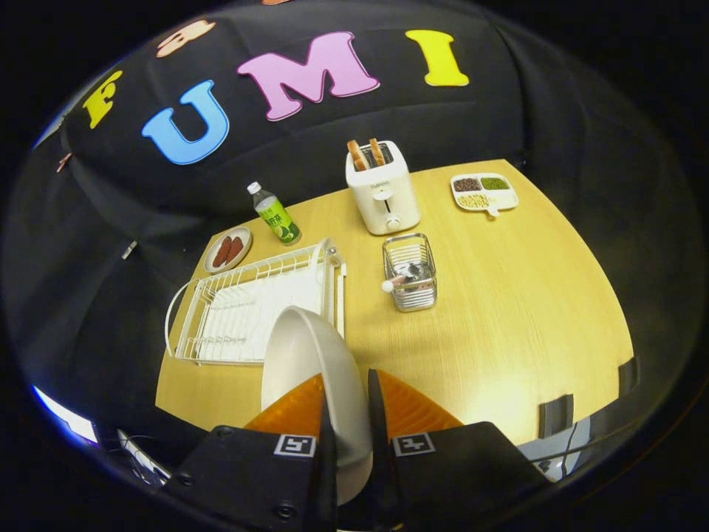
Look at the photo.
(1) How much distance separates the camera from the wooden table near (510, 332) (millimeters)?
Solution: The z-distance from the camera to the wooden table near (510, 332) is 295 millimeters.
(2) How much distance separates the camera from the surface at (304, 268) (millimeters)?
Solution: The z-distance from the camera to the surface at (304, 268) is 536 millimeters.
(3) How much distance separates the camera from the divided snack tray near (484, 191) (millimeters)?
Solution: The z-distance from the camera to the divided snack tray near (484, 191) is 502 millimeters.
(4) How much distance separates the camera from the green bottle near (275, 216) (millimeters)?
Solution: The z-distance from the camera to the green bottle near (275, 216) is 550 millimeters.
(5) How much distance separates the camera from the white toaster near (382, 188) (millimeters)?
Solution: The z-distance from the camera to the white toaster near (382, 188) is 429 millimeters.
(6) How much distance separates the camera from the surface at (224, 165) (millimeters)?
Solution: The z-distance from the camera to the surface at (224, 165) is 669 millimeters.
